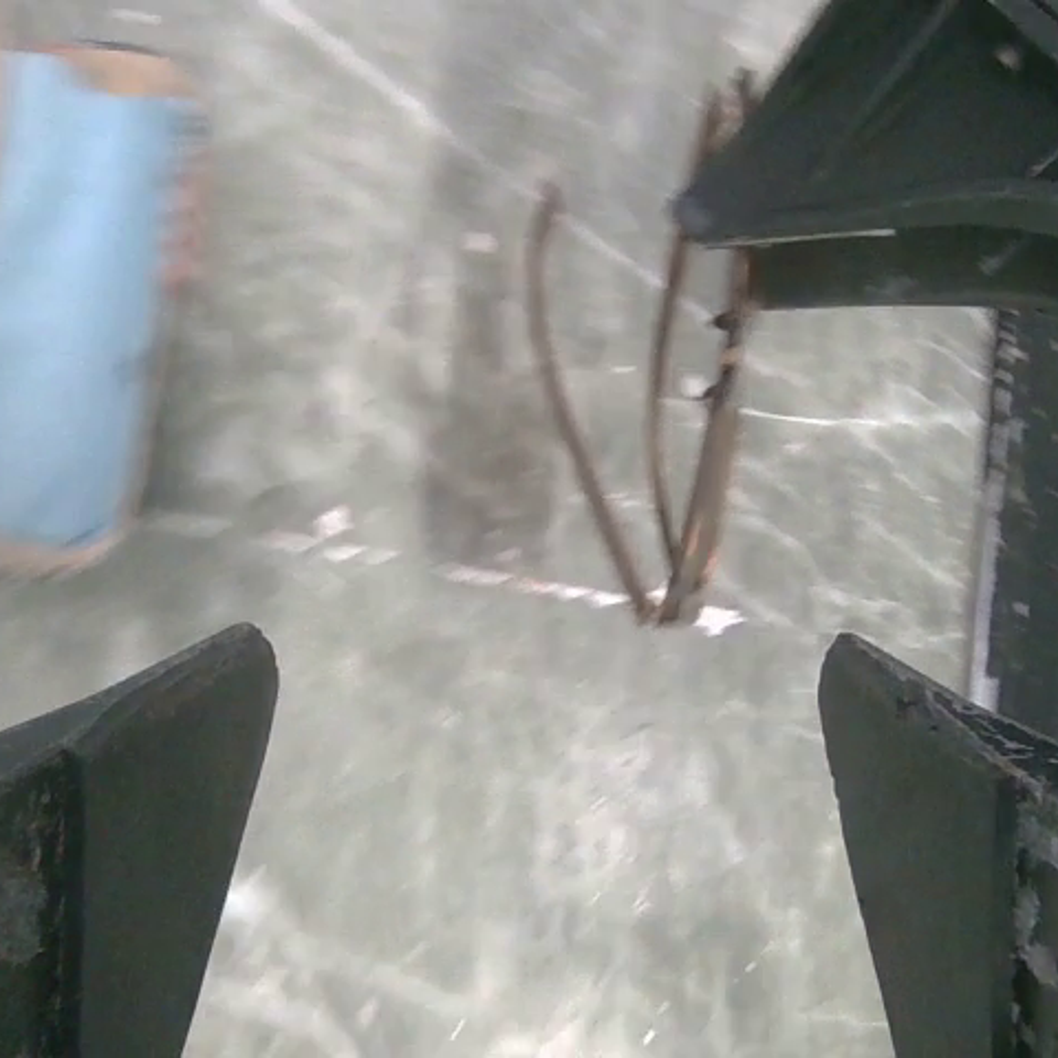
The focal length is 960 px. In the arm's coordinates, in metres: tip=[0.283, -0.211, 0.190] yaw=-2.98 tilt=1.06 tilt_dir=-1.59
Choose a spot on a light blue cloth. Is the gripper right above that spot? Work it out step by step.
Light blue cloth: at (36, 402)
Where the gripper would land: (398, 657)
Gap right in the picture ≈ -0.109 m
Gap up in the picture ≈ 0.070 m
Picture right, in the arm's axes = (cos(yaw), sin(yaw)) = (cos(-2.98), sin(-2.98)) = (-0.987, -0.161)
Picture up, in the arm's axes = (-sin(yaw), cos(yaw)) = (0.161, -0.987)
Move = gap right × picture right + gap up × picture up = -0.109 × (-0.987, -0.161) + 0.070 × (0.161, -0.987) = (0.119, -0.052) m
Goal = tip + move = (0.283, -0.211) + (0.119, -0.052) = (0.402, -0.263) m
Length of the move = √(0.119² + (-0.052)²) = 0.130 m
Lined up (within 0.02 m)? 0.130 ≥ 0.02, so no
